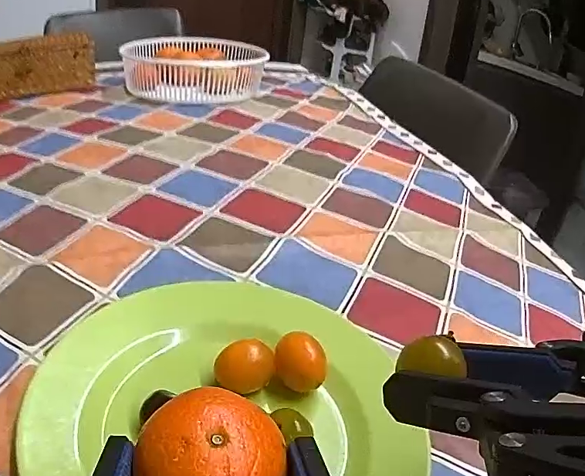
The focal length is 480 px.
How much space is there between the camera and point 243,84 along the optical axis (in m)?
0.794

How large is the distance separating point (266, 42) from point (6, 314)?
7.575ft

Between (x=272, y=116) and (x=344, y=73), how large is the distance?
1.510 meters

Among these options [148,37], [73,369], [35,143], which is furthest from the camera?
[148,37]

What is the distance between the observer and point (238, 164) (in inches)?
21.37

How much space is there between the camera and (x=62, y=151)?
0.525 m

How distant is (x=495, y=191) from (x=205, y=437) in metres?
2.280

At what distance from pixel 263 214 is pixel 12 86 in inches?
22.40

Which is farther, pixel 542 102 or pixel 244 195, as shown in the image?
pixel 542 102

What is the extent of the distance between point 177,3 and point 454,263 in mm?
2095

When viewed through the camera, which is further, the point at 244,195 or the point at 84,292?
the point at 244,195

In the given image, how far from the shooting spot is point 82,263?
1.127 feet

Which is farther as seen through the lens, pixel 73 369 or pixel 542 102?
pixel 542 102

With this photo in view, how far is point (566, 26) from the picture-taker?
2543mm

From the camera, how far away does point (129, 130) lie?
0.603 meters

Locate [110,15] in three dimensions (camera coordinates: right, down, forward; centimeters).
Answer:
(-43.2, -59.7, 107.3)

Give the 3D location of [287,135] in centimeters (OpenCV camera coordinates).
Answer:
(-0.4, -14.4, 65.9)

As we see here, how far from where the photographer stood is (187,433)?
96 millimetres

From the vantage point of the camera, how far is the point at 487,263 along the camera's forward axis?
45.6cm

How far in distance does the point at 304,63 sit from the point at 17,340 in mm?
2201

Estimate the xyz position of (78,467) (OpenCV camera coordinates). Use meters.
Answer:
(-0.101, 0.107, 0.190)

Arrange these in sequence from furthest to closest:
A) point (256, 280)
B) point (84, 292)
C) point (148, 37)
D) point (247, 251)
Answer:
point (148, 37), point (247, 251), point (256, 280), point (84, 292)

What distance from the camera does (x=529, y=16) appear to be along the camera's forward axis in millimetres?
2442
